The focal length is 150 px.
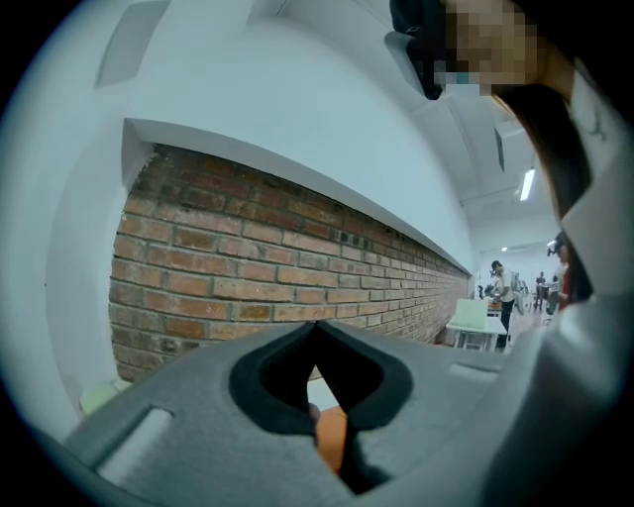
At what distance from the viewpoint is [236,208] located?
39.3cm

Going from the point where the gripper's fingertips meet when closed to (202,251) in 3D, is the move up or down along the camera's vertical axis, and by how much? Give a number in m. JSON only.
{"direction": "up", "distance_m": 0.053}

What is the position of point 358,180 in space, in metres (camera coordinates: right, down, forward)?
(0.138, -0.236, 0.463)

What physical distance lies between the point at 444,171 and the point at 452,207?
65.5 cm

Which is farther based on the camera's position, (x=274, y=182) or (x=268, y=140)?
(x=274, y=182)

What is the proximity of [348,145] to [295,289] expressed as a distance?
53.4 centimetres

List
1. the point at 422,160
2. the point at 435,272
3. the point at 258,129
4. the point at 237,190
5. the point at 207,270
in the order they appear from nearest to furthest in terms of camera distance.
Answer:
the point at 258,129, the point at 207,270, the point at 237,190, the point at 422,160, the point at 435,272

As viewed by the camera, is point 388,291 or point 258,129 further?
point 388,291

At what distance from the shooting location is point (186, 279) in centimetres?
30.8

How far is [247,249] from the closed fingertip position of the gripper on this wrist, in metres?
0.363

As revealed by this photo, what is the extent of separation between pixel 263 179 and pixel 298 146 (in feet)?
0.536

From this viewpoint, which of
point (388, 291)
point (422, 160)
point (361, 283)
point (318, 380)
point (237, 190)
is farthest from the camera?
point (422, 160)

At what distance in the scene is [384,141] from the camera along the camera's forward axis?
2.087ft

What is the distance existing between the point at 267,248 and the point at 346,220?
1.145 feet

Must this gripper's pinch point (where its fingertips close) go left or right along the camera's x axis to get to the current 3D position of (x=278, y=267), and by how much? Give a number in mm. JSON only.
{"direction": "left", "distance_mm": 124}

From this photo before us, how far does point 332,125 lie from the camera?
17.03 inches

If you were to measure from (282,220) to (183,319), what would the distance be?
15.88 inches

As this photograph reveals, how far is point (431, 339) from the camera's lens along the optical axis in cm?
113.8

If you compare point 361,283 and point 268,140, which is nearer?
point 268,140

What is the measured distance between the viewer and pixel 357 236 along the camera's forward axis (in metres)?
0.644

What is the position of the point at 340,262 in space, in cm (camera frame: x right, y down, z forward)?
(9.1, 4.7, 57.8)

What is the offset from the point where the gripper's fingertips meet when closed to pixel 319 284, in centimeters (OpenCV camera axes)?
(0.1, 6.6, 40.8)

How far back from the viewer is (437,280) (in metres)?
1.249

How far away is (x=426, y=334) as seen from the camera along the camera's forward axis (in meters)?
1.051

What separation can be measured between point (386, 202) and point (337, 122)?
1.190 ft

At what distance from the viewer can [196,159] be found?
0.332 meters

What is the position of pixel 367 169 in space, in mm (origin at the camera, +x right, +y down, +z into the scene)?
(187, -303, 502)
